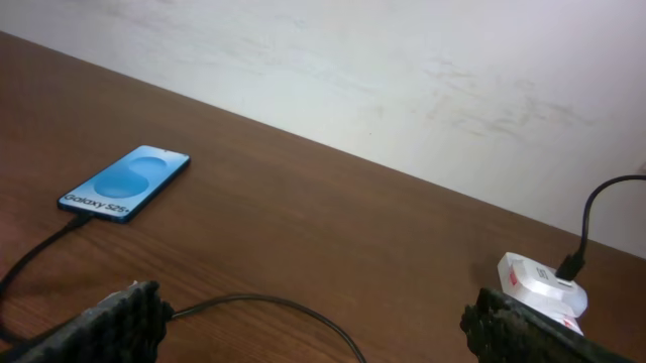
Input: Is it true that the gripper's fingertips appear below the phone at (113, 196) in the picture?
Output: yes
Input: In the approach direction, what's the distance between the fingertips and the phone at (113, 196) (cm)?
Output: 24.7 cm
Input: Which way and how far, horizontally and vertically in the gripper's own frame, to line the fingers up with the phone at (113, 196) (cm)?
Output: 23.0 cm to the left, then 9.4 cm down
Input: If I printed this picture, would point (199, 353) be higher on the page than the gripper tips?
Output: no
